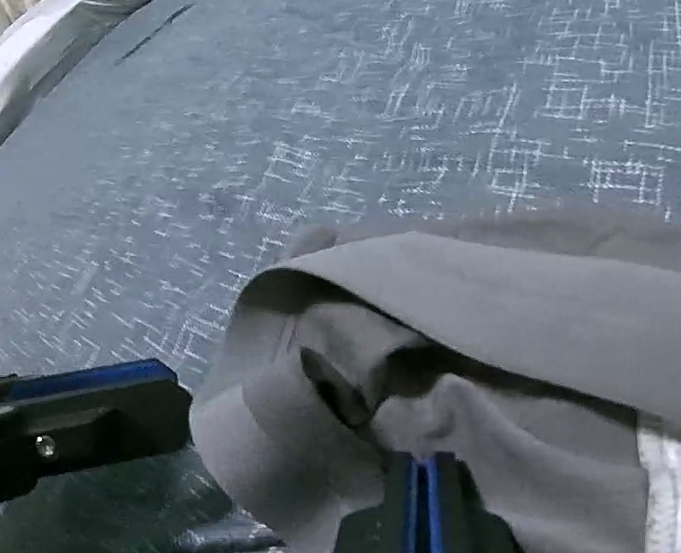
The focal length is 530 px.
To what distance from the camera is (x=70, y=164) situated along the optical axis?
40.2 centimetres

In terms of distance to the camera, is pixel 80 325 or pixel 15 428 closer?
pixel 15 428

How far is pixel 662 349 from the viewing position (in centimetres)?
8.6

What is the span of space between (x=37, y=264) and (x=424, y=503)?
31.4 cm

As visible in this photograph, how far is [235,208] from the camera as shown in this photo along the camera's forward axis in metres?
0.223

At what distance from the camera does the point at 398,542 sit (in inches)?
3.08

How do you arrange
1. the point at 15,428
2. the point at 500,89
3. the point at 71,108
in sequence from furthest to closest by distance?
the point at 71,108 > the point at 500,89 > the point at 15,428

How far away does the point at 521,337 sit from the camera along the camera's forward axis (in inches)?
4.00

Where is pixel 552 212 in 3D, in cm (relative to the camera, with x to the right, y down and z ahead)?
(5.6, -1.8, 13.1)

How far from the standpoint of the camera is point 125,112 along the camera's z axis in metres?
0.408

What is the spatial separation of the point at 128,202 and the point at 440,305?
23.1 cm

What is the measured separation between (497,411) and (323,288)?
55mm

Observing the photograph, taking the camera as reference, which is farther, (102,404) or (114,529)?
(114,529)

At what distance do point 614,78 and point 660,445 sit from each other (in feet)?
0.434

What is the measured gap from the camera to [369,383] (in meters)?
0.119

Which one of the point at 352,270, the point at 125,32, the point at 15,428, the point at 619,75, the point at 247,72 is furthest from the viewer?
the point at 125,32

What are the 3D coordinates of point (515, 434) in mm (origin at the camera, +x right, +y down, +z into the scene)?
(36, 32, 99)

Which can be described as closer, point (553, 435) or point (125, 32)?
point (553, 435)

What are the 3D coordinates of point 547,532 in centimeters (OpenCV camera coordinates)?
(3.9, 4.9, 8.5)

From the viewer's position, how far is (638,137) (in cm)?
13.9

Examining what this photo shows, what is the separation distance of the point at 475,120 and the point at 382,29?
11.5 cm

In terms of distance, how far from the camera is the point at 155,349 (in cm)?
19.3

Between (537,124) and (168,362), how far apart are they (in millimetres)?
155
